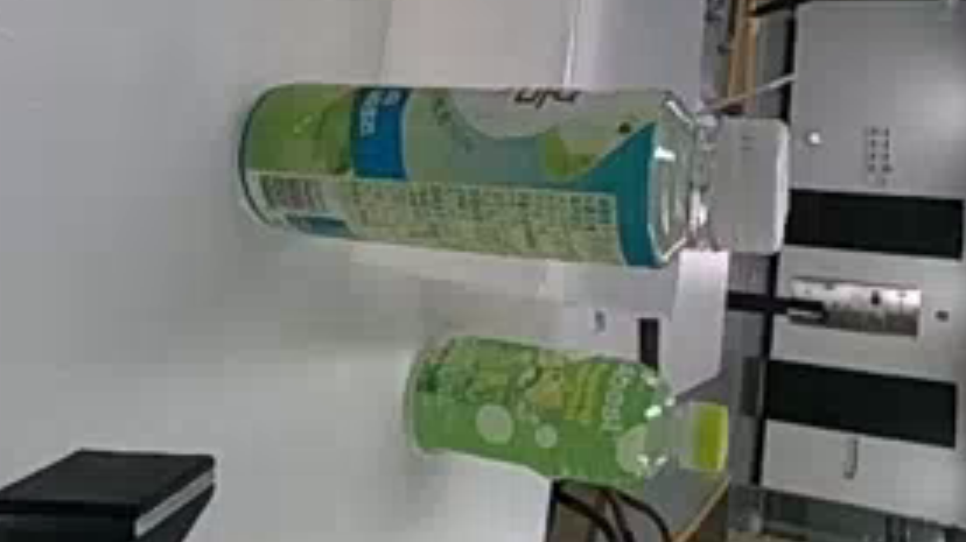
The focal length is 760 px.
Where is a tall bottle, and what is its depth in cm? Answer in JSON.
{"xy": [463, 176], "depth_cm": 24.0}
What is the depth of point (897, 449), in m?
9.398
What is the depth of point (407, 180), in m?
0.247
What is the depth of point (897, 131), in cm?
930.9
